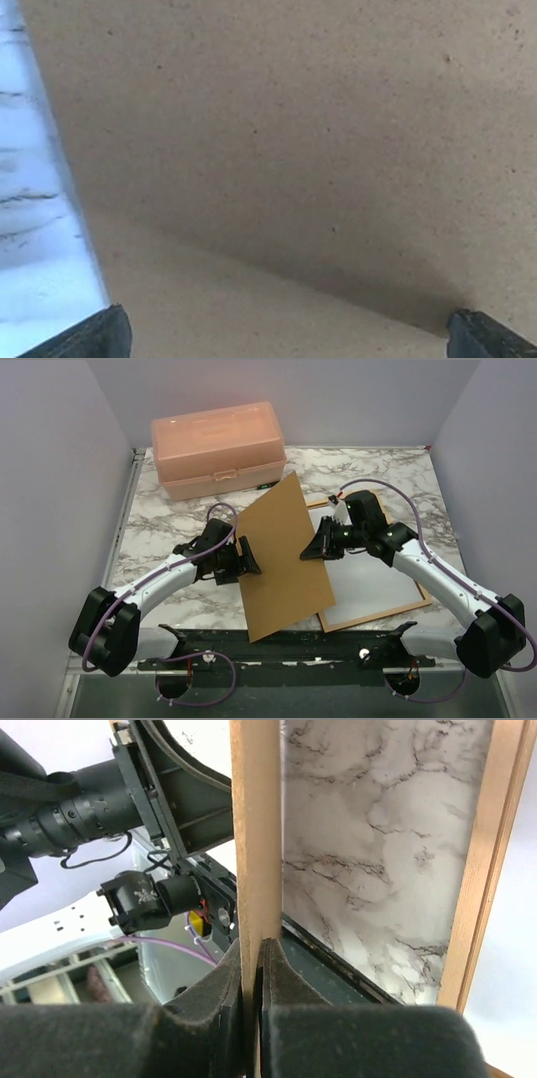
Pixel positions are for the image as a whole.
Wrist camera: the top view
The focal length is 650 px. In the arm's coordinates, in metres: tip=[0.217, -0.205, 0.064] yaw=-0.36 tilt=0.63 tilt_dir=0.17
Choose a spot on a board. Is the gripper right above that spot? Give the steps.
Board: pixel (447, 91)
Spot straight below the gripper: (256, 288)
Offset right in the image: about 0.033 m
Offset up in the image: about 0.052 m
Image right, in the arm's axes = (cos(yaw), sin(yaw)) = (cos(-0.36), sin(-0.36)) = (0.936, -0.352)
Image up, in the arm's axes = (-sin(yaw), cos(yaw)) = (0.352, 0.936)
Move = offset right * image right + offset up * image up = 0.033 * (0.936, -0.352) + 0.052 * (0.352, 0.936) = (0.049, 0.037) m
Goal = tip + move = (0.217, -0.205) + (0.049, 0.037) = (0.266, -0.168) m
Length of the move = sqrt(0.049^2 + 0.037^2) = 0.061 m
Lined up (within 0.02 m)? 0.061 >= 0.02, so no
